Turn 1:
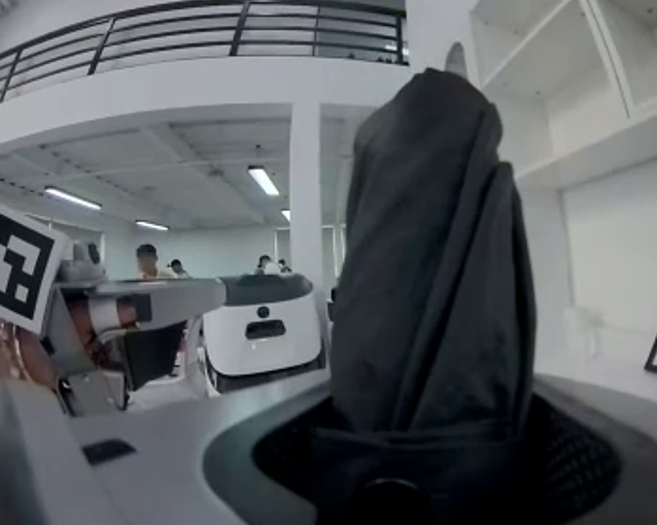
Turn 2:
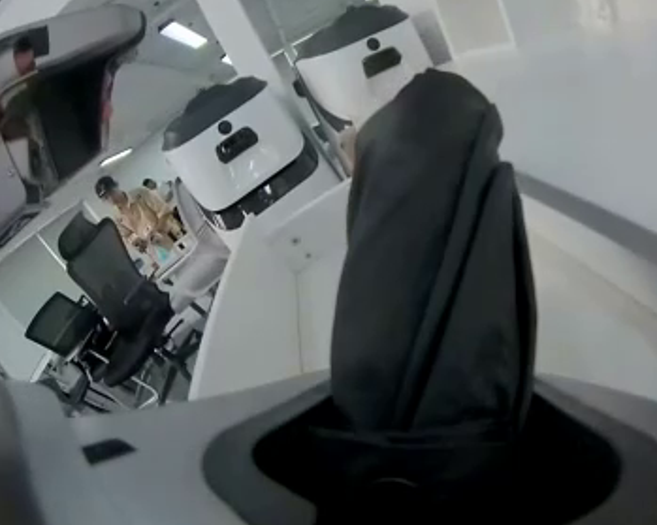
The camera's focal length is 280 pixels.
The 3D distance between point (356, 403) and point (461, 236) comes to 0.2 feet.
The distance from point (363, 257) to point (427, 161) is 0.1 feet.
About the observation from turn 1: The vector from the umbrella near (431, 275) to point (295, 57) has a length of 8.9 feet.
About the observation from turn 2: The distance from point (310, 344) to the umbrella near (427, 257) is 0.9 feet.
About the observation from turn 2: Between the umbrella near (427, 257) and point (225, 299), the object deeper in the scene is point (225, 299).
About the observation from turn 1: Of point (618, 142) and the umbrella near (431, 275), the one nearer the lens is the umbrella near (431, 275).
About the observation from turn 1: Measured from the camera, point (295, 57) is 7.1 feet away.
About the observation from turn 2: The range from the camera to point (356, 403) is 0.3 feet.
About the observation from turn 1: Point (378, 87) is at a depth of 7.1 feet.
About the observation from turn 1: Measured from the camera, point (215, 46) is 7.8 feet away.
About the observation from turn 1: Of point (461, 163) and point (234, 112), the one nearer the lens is point (461, 163).
